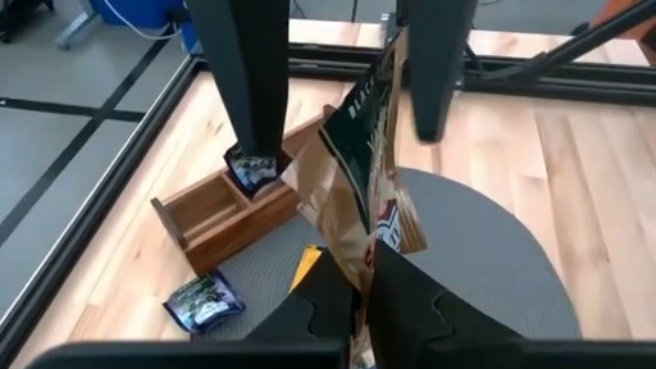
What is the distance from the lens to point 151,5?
234.2cm

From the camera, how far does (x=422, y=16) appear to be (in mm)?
74

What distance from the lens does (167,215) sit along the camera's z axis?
415 millimetres

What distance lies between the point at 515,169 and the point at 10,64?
2.757 m

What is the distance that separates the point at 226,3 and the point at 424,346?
7.3 centimetres

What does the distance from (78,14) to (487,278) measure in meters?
3.055

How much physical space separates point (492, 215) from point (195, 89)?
479 millimetres

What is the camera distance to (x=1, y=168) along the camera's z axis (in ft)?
5.749

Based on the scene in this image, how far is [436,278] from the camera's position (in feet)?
1.410

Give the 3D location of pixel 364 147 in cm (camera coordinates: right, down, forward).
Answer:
(0.7, -0.7, 8.6)

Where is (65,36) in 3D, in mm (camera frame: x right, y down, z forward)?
(-1529, -862, 2381)

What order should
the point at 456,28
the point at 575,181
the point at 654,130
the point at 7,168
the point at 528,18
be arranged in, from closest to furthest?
the point at 456,28 → the point at 575,181 → the point at 654,130 → the point at 7,168 → the point at 528,18

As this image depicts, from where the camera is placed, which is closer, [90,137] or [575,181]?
[575,181]

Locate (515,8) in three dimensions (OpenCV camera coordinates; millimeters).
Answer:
(1137, -1068, 2530)

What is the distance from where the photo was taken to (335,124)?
8.3cm

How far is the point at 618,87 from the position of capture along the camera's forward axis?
1.992 feet

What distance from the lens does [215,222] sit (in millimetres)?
477

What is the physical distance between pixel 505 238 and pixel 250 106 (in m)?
0.434

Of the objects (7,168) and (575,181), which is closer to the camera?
(575,181)

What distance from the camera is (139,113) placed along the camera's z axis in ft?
6.474

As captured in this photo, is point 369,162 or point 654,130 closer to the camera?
point 369,162

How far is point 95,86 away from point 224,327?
2154mm

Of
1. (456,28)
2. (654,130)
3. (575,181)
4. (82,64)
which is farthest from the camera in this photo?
(82,64)
